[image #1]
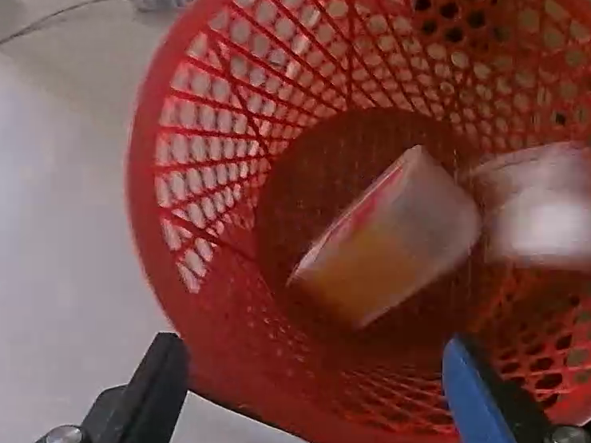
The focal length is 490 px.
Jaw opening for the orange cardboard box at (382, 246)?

approximately 5.1 cm

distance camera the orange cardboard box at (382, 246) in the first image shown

approximately 20.8 cm

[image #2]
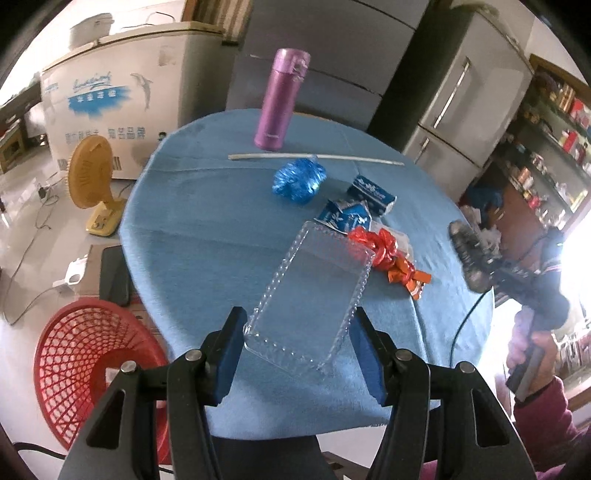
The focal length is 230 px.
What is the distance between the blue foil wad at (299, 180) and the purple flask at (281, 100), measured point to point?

approximately 19.7 cm

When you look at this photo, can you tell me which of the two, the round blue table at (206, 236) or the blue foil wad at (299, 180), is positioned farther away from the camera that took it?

the blue foil wad

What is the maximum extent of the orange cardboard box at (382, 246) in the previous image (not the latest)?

approximately 8.6 cm

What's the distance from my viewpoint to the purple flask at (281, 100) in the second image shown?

approximately 36.3 cm

